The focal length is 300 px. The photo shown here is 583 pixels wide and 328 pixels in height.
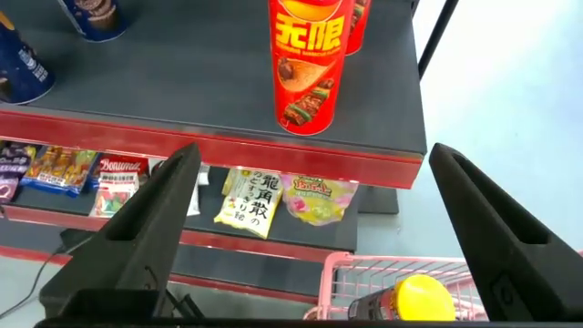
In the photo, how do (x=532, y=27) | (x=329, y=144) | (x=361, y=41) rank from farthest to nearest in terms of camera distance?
(x=532, y=27)
(x=361, y=41)
(x=329, y=144)

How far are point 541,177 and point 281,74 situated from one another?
1.660m

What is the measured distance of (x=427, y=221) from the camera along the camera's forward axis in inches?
48.51

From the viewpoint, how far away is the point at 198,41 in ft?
1.341

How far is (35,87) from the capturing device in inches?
13.55

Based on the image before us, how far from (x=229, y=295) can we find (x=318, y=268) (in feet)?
1.129

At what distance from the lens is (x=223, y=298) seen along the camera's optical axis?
107.7cm

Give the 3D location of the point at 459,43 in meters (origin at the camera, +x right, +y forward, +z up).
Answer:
(1.055, 1.852, 0.770)

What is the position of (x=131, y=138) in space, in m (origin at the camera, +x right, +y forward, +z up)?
(-0.179, 0.342, 0.032)

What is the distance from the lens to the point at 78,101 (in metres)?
0.354

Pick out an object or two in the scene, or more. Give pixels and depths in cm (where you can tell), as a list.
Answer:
- yellow lid (419, 296): 34.8 cm
- pink wire cart (365, 262)

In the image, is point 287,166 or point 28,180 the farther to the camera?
point 28,180

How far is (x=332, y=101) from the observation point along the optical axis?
278 millimetres

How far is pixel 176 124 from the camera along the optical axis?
33.3 centimetres

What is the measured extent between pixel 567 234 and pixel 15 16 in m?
1.830

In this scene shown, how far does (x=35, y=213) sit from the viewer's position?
748mm

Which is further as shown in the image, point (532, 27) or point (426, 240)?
point (532, 27)

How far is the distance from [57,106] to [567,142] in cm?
201.8
